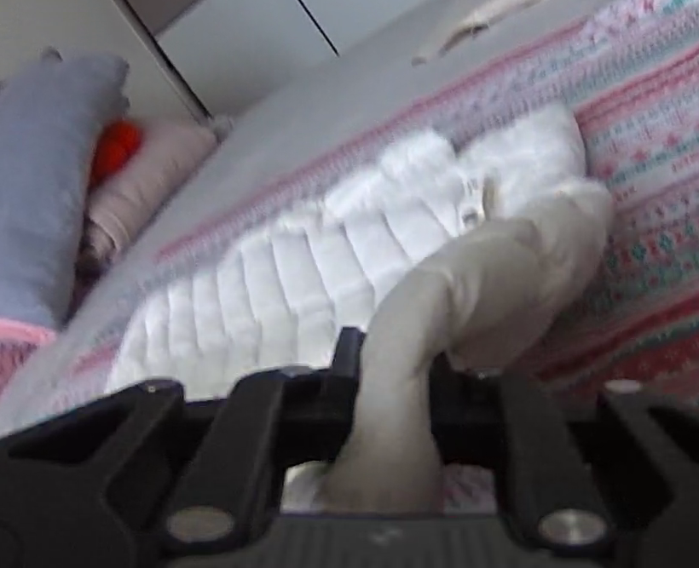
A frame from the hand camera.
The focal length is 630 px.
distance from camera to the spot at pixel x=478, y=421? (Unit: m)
About 0.094 m.
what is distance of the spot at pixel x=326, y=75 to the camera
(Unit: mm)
About 1627 mm.
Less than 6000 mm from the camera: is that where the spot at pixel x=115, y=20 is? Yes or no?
Yes.
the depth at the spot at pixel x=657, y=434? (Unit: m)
About 0.073 m.
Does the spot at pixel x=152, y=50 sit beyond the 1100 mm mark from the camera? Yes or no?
Yes.
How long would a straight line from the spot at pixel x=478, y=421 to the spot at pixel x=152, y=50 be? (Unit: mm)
About 3041 mm.
